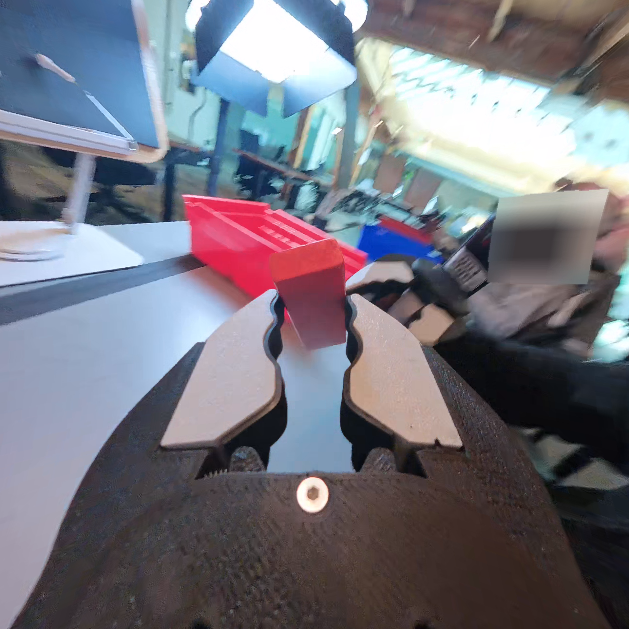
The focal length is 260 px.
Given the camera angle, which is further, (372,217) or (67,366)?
(372,217)

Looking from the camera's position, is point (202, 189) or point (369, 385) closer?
point (369, 385)

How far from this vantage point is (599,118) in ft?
12.503

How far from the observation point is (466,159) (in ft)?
16.234

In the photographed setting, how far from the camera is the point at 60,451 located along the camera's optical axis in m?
0.184

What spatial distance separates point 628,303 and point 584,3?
149.35 inches

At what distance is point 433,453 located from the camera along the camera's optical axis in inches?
2.40

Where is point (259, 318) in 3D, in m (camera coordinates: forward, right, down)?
(0.106, -0.022, 0.002)

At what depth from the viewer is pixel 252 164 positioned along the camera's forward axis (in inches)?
133.03

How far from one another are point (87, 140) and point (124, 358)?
0.838 feet

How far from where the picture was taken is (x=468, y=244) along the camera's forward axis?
25.7 cm

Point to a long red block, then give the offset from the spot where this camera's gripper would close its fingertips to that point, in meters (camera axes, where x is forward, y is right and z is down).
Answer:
(311,293), offset (-0.028, -0.001, 0.000)

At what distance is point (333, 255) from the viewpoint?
0.107 m

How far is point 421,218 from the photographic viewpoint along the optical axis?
2973 mm

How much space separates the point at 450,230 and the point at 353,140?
3.559 meters

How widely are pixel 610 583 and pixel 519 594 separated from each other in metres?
0.320

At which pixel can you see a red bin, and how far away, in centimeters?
[238,245], 42.3 centimeters

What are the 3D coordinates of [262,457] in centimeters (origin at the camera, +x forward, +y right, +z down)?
(21.8, -4.3, 11.9)

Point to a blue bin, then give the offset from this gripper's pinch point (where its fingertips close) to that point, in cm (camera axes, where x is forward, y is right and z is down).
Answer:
(388, 239), offset (74.4, 24.8, -24.2)

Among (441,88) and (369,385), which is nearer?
(369,385)
